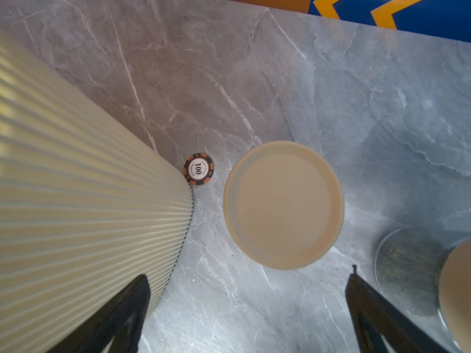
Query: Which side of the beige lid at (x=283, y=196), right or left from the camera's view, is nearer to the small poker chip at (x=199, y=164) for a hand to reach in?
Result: left
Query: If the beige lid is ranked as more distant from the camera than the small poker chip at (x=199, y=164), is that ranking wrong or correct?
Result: wrong
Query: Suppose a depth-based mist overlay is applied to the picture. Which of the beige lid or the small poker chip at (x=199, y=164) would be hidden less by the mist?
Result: the beige lid
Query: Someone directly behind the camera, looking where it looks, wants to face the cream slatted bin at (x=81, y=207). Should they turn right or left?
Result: left
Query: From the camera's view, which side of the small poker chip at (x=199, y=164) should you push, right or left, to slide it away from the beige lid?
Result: right
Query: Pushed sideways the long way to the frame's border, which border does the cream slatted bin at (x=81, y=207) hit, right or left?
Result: right
